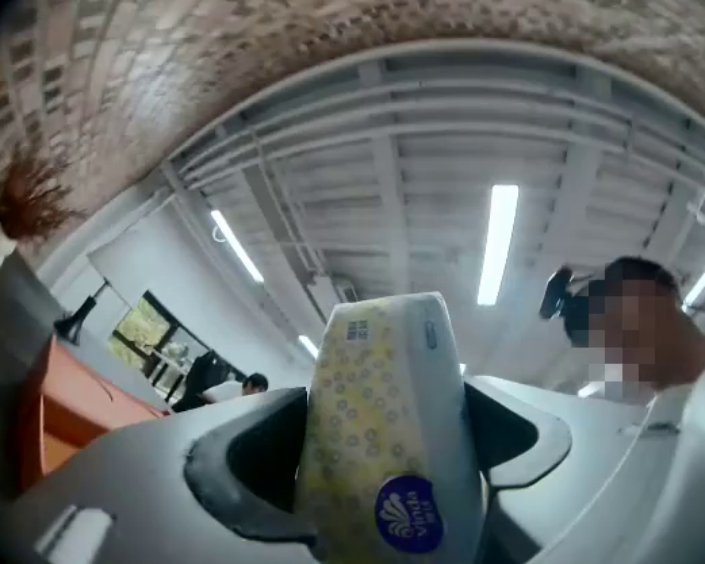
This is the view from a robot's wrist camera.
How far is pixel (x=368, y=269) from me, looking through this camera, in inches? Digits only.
110.0

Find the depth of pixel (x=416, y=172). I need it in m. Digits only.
1.716

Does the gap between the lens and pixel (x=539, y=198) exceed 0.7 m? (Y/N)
Y

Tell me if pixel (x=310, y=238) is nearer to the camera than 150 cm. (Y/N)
N

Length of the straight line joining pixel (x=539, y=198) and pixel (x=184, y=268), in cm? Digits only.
486.9

